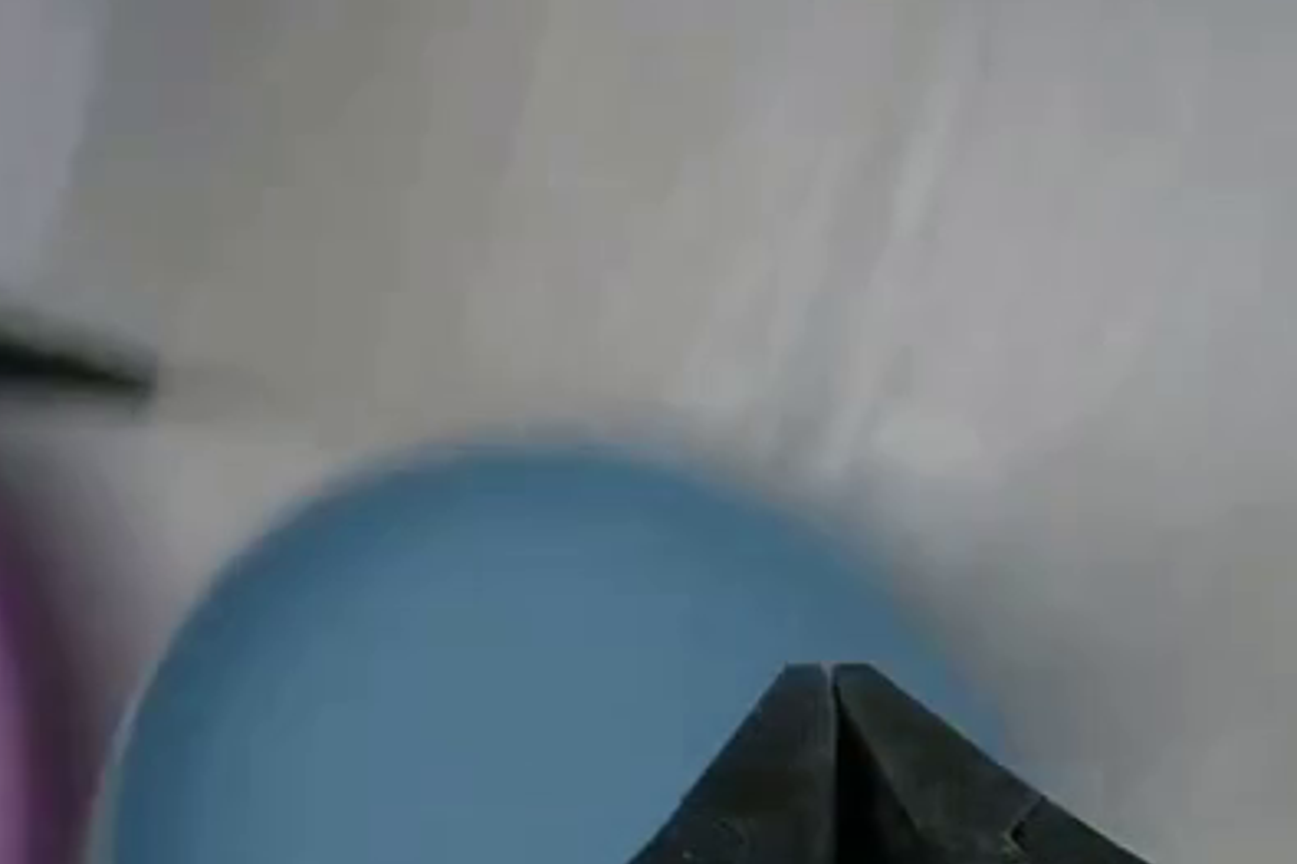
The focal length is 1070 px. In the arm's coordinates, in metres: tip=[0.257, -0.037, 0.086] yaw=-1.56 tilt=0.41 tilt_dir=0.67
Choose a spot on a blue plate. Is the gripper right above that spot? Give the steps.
Blue plate: pixel (474, 698)
Going straight down, the gripper lands at: (929, 610)
Offset right in the image ≈ -0.094 m
Offset up in the image ≈ -0.021 m
Image right, in the arm's axes = (cos(yaw), sin(yaw)) = (cos(-1.56), sin(-1.56)) = (0.011, -1.000)
Image up, in the arm's axes = (-sin(yaw), cos(yaw)) = (1.000, 0.011)
Move = offset right * image right + offset up * image up = -0.094 * (0.011, -1.000) + (-0.021) * (1.000, 0.011) = (-0.022, 0.094) m
New position = tip + move = (0.257, -0.037) + (-0.022, 0.094) = (0.235, 0.057) m
Length of the move = sqrt((-0.022)^2 + 0.094^2) = 0.097 m
Lined up (within 0.02 m)? 0.097 >= 0.02, so no
